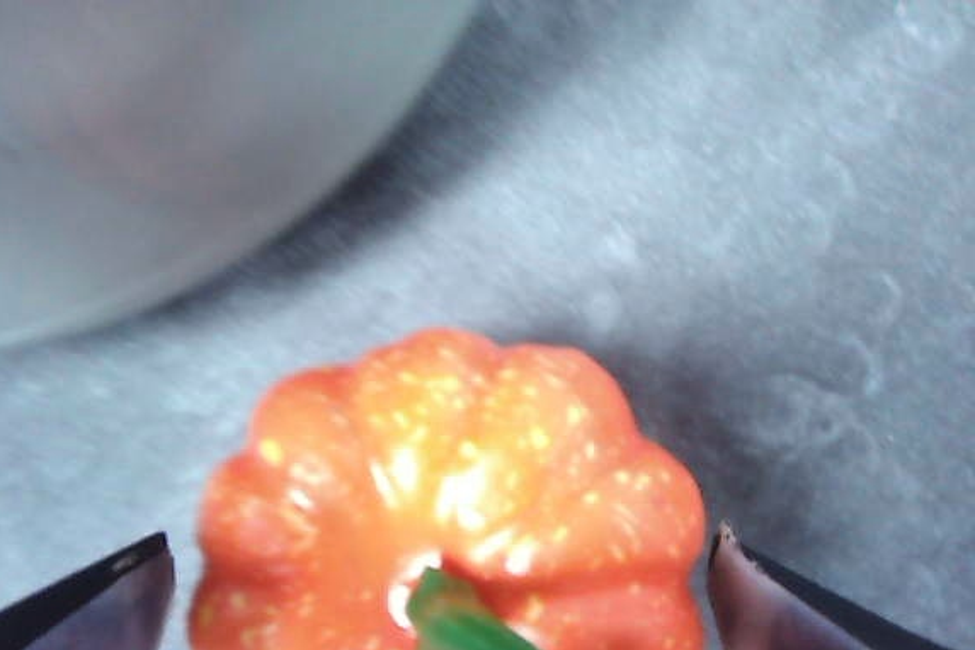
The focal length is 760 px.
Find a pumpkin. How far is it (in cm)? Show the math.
Position in the image: (448, 511)
Edge pixels: (201, 572), (689, 572)
Apparent size = 689 − 201 = 488 px
Actual size ≈ 7.0 cm
Depth = focal length × actual size / apparent size = 760 × 7.0 / 488 = 10.9 cm
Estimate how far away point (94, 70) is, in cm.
18.4
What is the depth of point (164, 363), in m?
0.18
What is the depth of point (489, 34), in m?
0.18
